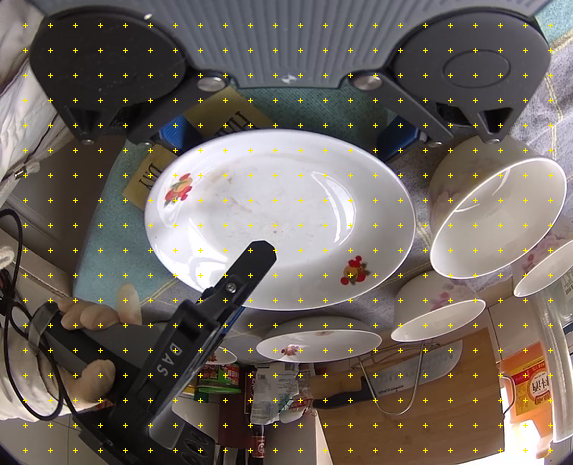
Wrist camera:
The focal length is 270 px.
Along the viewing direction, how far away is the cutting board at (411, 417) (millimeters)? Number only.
327
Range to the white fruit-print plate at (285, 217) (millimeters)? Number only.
185
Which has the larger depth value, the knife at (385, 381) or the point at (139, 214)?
knife at (385, 381)
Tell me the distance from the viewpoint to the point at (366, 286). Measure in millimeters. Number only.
210
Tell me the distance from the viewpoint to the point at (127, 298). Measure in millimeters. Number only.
160
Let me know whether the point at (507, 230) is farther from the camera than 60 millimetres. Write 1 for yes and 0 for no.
1
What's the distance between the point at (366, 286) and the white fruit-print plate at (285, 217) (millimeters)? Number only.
90
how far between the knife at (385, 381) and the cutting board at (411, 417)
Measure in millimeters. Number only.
88
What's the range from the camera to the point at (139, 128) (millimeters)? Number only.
78
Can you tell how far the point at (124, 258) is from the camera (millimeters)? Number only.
238
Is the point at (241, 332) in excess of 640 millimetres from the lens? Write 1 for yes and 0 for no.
0
